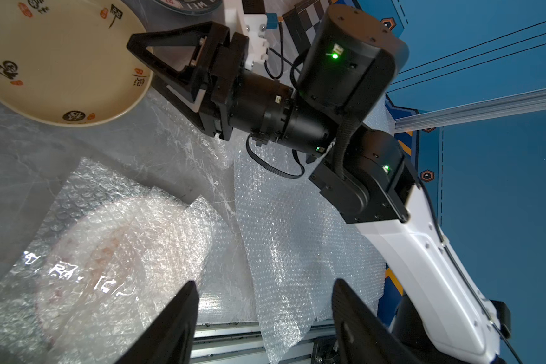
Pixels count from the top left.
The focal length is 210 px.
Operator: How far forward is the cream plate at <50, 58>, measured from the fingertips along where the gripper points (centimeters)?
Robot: Approx. 19.1 cm.
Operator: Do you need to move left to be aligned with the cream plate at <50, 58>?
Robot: yes
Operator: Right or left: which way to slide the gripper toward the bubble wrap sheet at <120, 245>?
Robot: Left, that's it.
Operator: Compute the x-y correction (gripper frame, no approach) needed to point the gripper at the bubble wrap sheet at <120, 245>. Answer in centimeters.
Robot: Go 17.6 cm to the left and 10.3 cm down.
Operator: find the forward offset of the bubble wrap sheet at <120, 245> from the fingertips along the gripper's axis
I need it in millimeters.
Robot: Around 128 mm to go.
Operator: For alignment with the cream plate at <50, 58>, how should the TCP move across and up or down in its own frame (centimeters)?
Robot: The in-plane displacement from the gripper axis to the cream plate at <50, 58> amounts to 23.1 cm to the left and 8.6 cm up.
